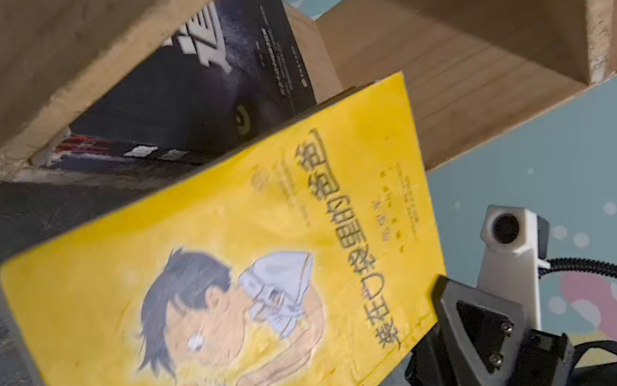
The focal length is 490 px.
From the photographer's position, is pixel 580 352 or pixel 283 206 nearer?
pixel 283 206

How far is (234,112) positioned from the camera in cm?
26.2

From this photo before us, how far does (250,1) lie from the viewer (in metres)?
0.324

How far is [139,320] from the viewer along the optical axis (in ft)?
0.562

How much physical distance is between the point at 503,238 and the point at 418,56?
19.6 centimetres

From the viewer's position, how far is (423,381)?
0.352 m

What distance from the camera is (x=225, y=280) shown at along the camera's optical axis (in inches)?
7.81

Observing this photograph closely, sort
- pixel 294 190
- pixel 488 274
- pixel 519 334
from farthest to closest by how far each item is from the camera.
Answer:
pixel 488 274 > pixel 519 334 > pixel 294 190

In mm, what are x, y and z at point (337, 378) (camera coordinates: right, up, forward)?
(14, -83, 250)

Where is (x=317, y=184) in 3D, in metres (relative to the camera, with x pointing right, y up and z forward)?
(0.004, 0.005, 0.237)

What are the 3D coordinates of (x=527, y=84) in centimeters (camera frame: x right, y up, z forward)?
(19.5, 9.2, 43.9)

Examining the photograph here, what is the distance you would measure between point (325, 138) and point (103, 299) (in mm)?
124

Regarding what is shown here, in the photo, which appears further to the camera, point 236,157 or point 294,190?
point 294,190

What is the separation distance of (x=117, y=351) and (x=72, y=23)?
0.325 ft

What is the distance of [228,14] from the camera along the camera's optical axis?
289mm

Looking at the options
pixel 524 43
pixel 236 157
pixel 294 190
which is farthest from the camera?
pixel 524 43

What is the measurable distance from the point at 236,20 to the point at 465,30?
26.2 centimetres

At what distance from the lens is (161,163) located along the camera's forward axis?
0.221 metres

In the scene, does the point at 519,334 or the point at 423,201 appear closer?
the point at 423,201

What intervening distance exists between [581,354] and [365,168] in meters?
0.255

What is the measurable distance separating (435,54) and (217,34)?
0.907ft

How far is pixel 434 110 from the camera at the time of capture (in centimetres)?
48.0

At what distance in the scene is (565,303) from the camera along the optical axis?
0.705 metres
